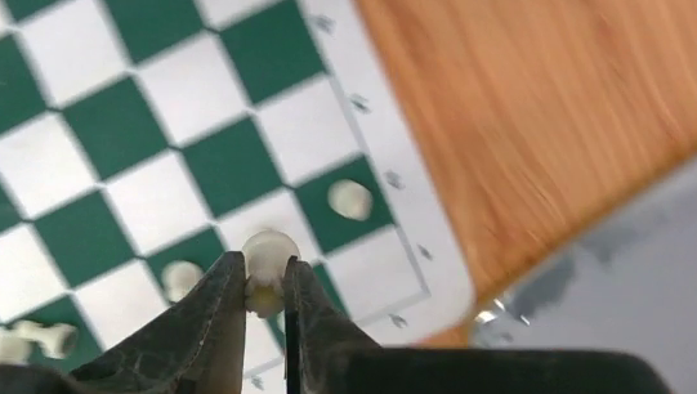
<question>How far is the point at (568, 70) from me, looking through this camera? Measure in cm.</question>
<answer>Around 25.3 cm.</answer>
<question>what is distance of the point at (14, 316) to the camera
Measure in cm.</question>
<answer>Around 23.7 cm.</answer>
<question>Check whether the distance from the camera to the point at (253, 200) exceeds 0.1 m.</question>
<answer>Yes.</answer>
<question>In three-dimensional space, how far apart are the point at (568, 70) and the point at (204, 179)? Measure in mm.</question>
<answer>Around 166 mm.</answer>
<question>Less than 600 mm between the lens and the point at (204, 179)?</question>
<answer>Yes.</answer>
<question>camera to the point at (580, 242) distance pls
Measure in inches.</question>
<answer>Around 10.6 in.</answer>
